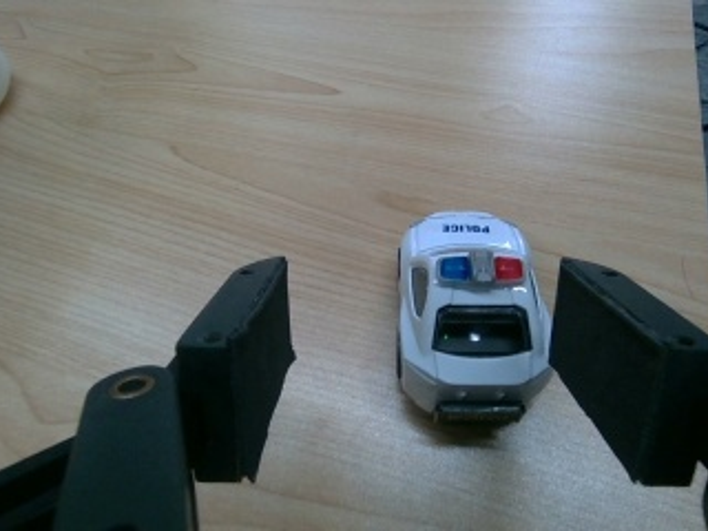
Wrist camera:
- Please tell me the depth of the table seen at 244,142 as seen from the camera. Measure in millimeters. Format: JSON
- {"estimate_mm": 201}
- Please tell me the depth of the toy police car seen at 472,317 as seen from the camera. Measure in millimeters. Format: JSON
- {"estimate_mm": 119}
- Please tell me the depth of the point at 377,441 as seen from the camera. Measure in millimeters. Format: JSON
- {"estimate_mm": 133}
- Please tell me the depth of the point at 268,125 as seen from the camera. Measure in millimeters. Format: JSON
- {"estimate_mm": 206}
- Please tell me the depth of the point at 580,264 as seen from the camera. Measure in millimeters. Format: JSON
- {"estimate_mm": 92}
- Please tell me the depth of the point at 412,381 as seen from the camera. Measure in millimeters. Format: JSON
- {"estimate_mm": 122}
